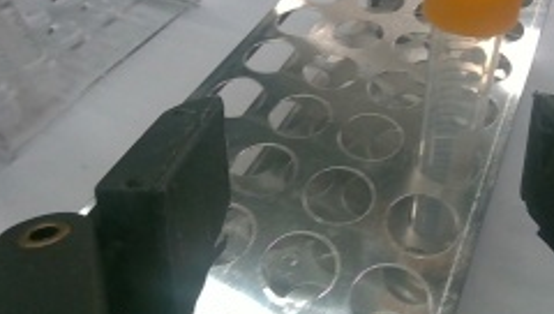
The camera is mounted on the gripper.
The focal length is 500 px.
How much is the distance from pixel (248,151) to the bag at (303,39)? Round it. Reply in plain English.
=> I can't spot any bag.
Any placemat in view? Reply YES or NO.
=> NO
What's the depth to pixel (308,88)? Round it. Reply in plain English.
=> The z-distance from the camera to pixel (308,88) is 0.17 m.
camera to the perforated shiny metal rack at (338,206) distance pls
Round it. Reply in plain English.
=> The perforated shiny metal rack at (338,206) sits 0.13 m from the camera.
